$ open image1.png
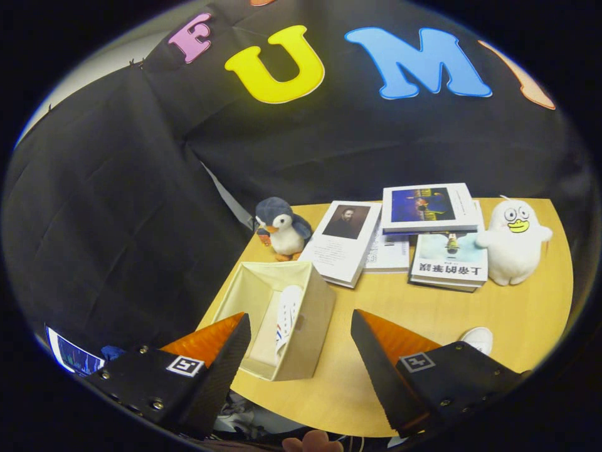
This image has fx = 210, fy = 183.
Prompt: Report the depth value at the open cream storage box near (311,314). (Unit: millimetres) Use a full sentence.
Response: From the lens, the open cream storage box near (311,314) is about 362 mm away.

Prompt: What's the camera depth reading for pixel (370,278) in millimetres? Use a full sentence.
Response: From the lens, pixel (370,278) is about 483 mm away.

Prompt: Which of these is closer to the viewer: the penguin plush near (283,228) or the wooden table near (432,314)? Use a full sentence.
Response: Measured from the camera, the closer of the penguin plush near (283,228) and the wooden table near (432,314) is the wooden table.

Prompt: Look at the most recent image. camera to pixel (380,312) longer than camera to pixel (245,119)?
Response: no

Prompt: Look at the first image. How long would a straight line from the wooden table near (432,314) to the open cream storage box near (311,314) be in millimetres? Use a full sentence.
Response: Measured in 3D, the distance from the wooden table near (432,314) to the open cream storage box near (311,314) is 262 mm.

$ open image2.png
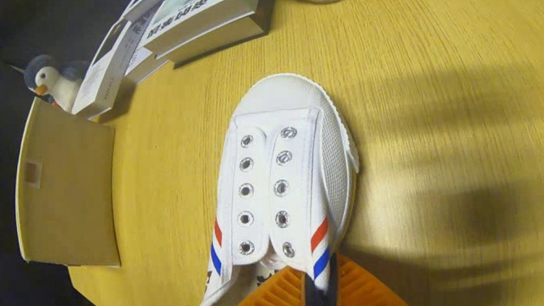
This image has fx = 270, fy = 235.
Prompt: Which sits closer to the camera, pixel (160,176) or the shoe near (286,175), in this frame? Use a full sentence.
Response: Of pixel (160,176) and the shoe near (286,175), the lower depth value goes to the shoe near (286,175).

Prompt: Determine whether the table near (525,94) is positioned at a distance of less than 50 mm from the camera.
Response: no

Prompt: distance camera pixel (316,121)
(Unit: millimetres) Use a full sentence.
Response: The camera is separated from pixel (316,121) by 138 mm.

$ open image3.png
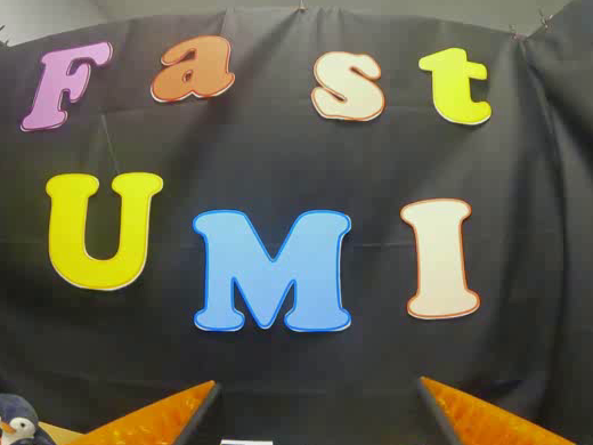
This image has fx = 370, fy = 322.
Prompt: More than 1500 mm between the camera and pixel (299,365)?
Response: no

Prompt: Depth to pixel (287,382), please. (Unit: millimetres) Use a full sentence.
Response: The distance from the camera to pixel (287,382) is 782 mm.

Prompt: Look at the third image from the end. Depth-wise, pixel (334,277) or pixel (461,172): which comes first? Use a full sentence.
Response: Between pixel (334,277) and pixel (461,172), the one closer to the camera is pixel (334,277).

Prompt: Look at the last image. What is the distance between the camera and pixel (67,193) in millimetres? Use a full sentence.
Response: Seen from the camera, pixel (67,193) lies at a depth of 858 mm.

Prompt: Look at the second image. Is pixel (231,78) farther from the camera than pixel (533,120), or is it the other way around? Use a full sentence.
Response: Between pixel (231,78) and pixel (533,120), the more distant from the lens is pixel (231,78).

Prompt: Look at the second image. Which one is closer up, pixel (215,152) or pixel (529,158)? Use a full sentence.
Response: Looking at pixel (215,152) and pixel (529,158), what sits nearer the lens is pixel (529,158).

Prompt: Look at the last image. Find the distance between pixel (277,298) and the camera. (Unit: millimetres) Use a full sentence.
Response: Along the camera's viewing axis, pixel (277,298) is 809 mm out.

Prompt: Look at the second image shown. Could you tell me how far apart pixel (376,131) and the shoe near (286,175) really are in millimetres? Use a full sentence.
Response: The estimated distance from the shoe near (286,175) to pixel (376,131) is 90 mm.

